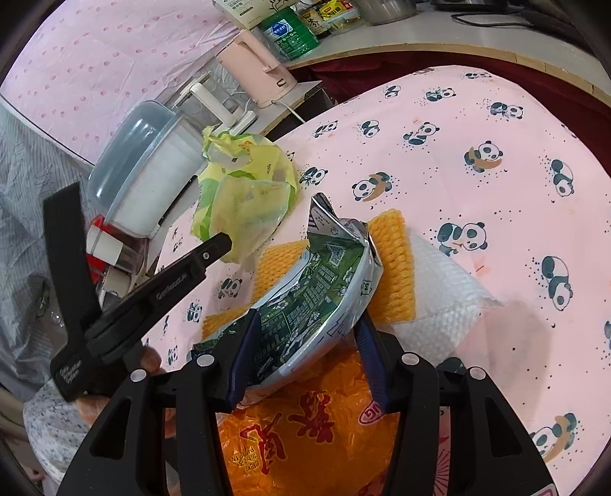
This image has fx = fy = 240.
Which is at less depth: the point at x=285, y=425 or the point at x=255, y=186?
point at x=285, y=425

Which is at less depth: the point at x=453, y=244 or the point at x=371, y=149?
point at x=453, y=244

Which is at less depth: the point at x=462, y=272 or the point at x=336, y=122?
point at x=462, y=272

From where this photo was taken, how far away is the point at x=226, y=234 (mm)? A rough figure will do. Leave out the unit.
203

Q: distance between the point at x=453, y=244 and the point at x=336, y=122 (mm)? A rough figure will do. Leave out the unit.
226

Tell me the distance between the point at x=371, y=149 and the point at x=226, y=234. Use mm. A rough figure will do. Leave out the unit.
162

